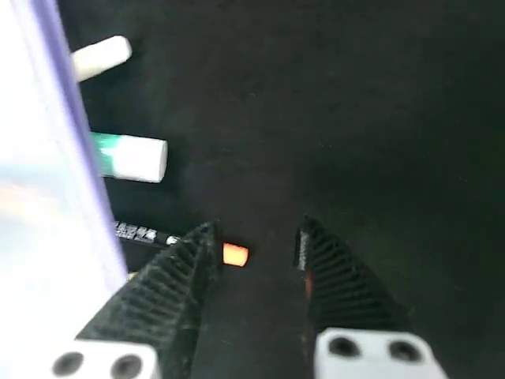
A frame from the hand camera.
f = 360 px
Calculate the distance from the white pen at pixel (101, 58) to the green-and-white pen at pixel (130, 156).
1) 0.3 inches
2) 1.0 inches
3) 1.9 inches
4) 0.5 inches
3

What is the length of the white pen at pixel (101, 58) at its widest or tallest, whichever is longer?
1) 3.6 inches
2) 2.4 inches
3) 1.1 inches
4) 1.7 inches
3

